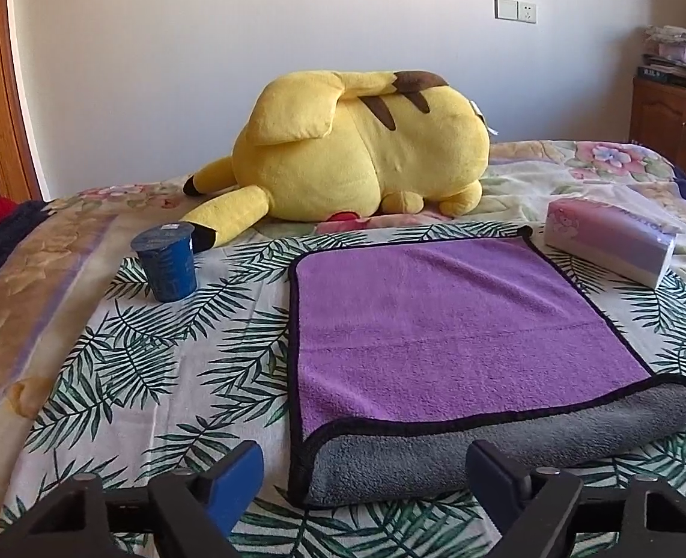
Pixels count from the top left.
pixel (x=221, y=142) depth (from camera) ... 152.6 cm
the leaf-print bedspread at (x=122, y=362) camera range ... 34.3 cm
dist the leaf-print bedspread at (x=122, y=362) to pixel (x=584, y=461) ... 35.5 cm
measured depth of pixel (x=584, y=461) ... 21.8 cm
